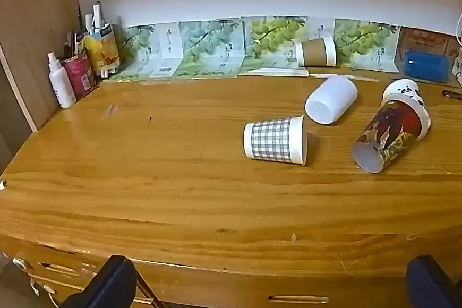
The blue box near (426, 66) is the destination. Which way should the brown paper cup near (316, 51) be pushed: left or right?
Right

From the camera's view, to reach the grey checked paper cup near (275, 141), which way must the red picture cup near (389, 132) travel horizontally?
Left

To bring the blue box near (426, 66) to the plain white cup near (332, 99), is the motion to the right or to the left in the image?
Left

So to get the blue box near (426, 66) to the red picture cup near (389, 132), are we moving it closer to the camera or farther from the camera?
Closer

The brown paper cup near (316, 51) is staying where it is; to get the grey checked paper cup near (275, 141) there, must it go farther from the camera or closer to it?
Farther

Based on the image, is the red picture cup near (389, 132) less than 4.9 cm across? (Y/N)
N

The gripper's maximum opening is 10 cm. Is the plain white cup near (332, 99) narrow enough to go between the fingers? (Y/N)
Y

